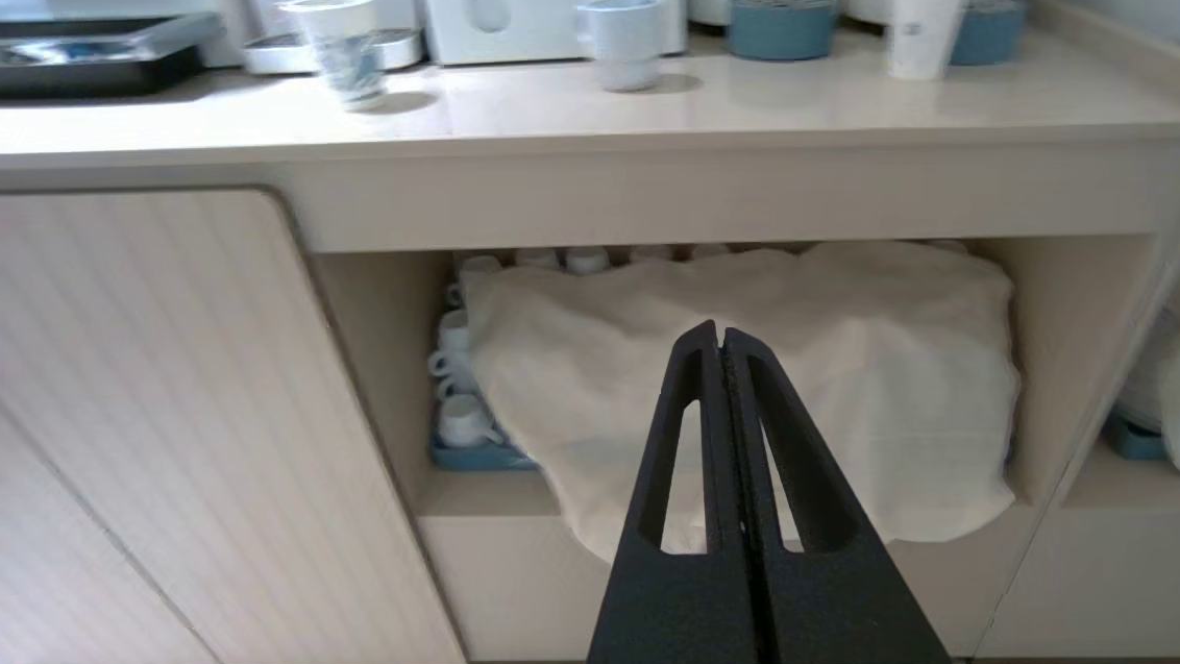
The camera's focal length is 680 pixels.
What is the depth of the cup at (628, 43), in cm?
65.5
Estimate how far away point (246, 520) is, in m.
0.875
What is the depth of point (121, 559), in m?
0.929
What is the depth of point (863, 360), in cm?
83.5
